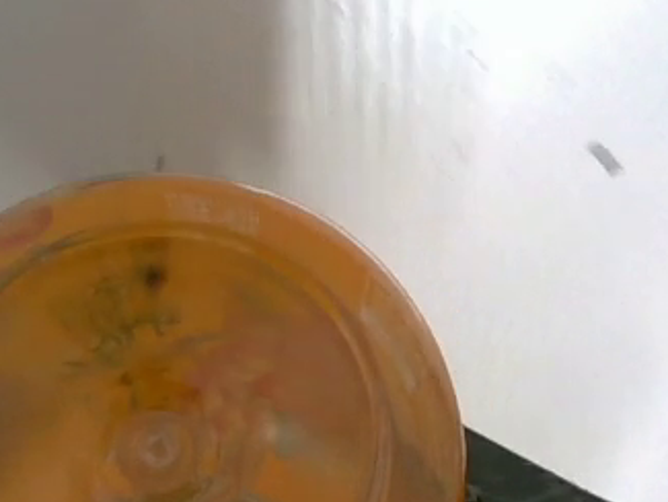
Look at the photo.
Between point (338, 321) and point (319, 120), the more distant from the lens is point (319, 120).
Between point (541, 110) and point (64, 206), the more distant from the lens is point (541, 110).
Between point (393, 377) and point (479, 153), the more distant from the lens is point (479, 153).
